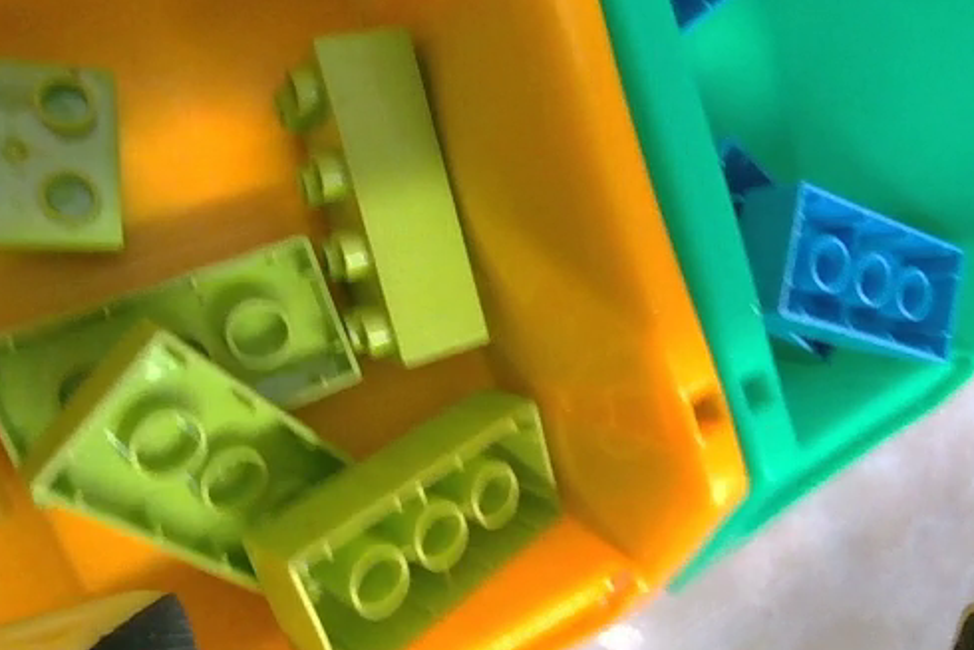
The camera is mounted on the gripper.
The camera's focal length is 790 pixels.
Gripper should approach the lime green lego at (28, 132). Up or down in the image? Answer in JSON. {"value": "up"}
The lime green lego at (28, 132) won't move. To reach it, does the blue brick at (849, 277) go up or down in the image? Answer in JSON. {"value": "up"}
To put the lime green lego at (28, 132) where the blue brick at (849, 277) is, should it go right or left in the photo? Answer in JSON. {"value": "right"}
